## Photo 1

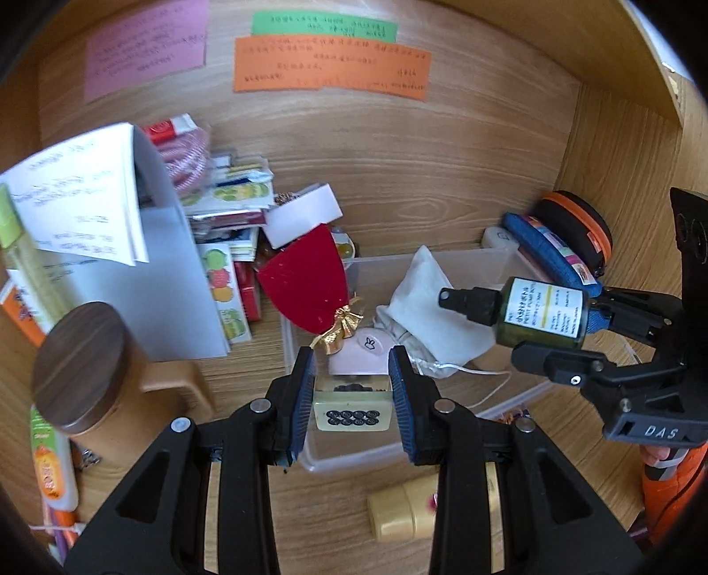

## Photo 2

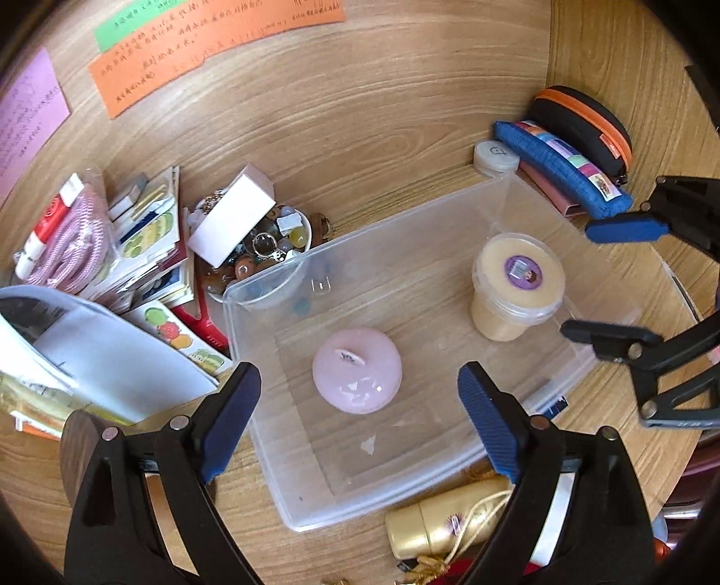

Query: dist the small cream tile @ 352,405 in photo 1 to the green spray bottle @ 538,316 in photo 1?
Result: 9.9 cm.
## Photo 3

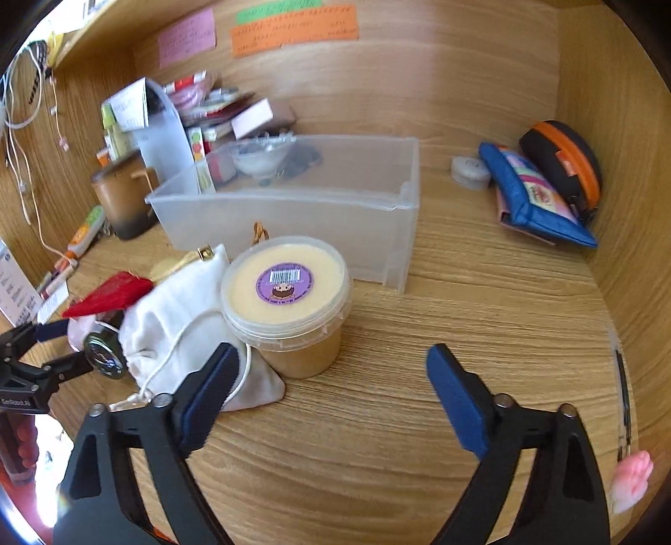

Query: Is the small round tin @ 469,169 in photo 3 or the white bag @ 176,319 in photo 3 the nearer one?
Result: The white bag.
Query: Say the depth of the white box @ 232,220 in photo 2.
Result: 17.9 cm.
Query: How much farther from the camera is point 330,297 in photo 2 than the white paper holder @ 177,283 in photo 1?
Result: 6.4 cm.
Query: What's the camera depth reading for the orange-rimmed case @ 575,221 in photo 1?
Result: 30.6 cm.
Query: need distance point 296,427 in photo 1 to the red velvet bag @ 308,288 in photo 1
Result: 12.1 cm.
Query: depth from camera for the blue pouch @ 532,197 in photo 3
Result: 19.2 cm.
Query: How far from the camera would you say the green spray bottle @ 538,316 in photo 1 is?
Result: 11.4 cm.
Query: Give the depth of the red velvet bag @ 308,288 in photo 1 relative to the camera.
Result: 18.6 cm.
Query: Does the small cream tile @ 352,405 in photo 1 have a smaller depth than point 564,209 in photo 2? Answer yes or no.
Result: Yes.
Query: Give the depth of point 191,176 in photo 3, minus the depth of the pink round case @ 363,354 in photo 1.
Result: 6.2 cm.
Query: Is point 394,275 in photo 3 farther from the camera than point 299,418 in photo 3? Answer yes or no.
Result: Yes.
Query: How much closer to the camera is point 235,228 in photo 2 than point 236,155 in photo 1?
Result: 5.3 cm.
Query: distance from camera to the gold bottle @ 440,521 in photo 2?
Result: 12.1 cm.
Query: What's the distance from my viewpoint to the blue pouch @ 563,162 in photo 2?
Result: 23.0 cm.
